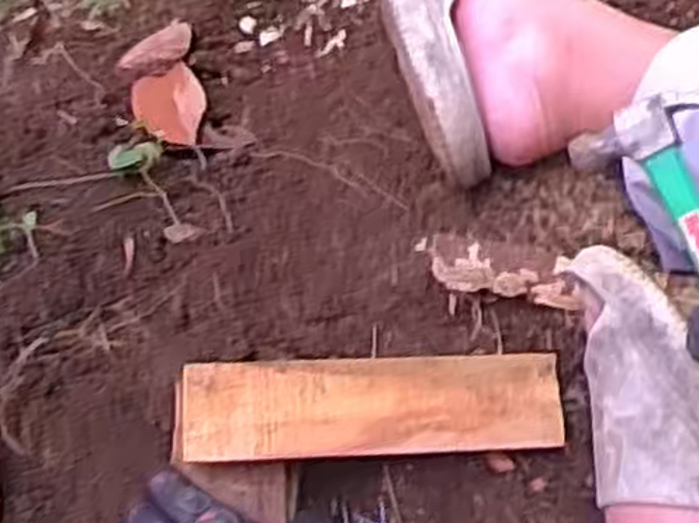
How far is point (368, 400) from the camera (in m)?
0.68
